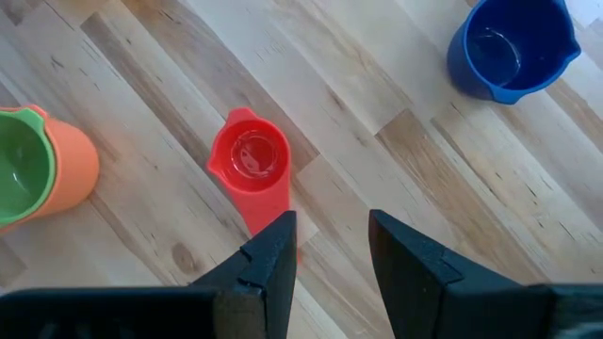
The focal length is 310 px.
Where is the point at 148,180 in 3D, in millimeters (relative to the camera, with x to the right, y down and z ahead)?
(-144, 8, 273)

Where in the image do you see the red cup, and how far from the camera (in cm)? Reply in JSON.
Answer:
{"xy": [251, 154], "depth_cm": 26.1}

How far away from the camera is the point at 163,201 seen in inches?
10.74

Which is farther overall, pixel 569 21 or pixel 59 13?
pixel 59 13

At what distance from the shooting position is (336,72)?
26.5 centimetres

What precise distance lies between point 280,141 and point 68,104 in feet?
0.669

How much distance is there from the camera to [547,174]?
0.257 m

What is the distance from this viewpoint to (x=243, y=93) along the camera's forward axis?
268mm

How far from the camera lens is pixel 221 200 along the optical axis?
0.270m

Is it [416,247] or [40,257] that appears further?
[40,257]

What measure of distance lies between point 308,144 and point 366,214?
7.8 cm

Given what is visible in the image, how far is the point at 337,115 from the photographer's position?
0.265m

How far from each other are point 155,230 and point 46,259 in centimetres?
10.8

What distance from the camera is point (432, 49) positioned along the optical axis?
261mm

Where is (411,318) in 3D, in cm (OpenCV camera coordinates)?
(2.5, 3.6, 7.3)

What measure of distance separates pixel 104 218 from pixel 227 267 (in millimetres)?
272

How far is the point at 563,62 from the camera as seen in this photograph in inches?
8.31

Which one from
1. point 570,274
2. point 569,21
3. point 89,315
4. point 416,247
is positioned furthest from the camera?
point 570,274
